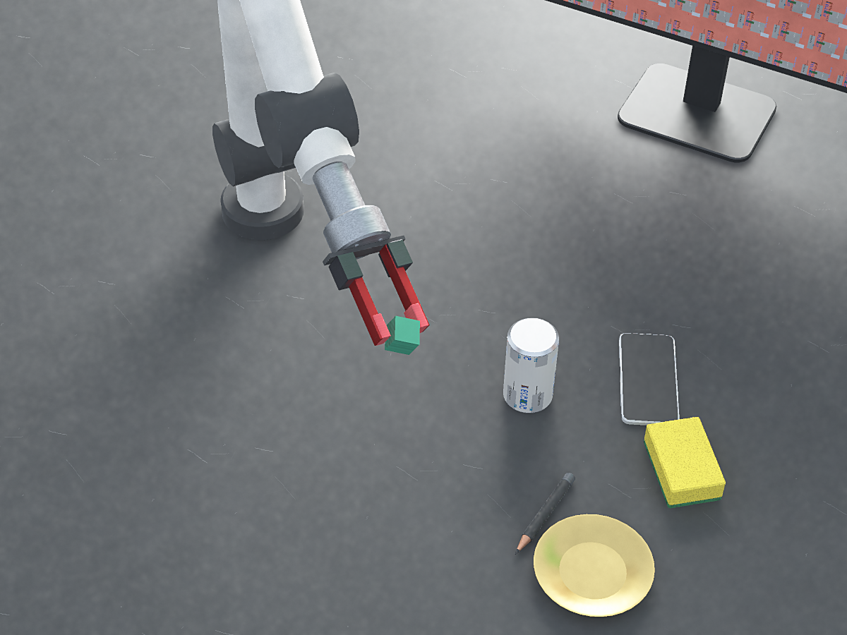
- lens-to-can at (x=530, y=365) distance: 6.4 feet
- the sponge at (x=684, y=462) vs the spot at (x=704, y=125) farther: the spot at (x=704, y=125)
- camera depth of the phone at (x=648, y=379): 6.7 feet
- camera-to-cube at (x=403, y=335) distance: 5.8 feet
